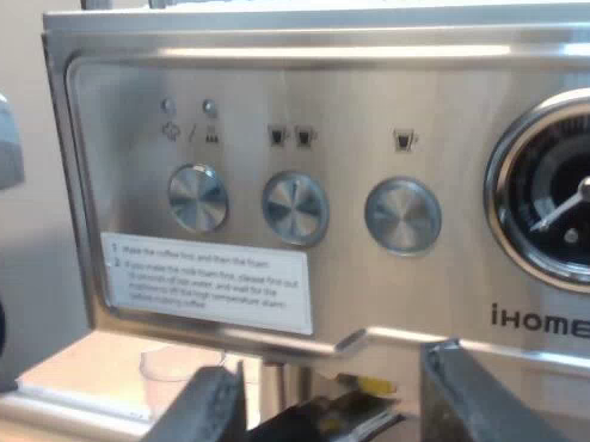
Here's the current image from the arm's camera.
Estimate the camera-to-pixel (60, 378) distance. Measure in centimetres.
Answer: 67.7 cm
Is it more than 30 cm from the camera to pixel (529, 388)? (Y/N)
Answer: N
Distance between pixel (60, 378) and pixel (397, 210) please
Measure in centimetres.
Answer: 56.6 cm
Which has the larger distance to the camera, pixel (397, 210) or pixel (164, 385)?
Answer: pixel (164, 385)
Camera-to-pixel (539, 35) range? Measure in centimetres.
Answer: 16.2 cm
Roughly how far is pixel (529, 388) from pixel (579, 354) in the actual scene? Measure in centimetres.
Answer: 1.6 cm
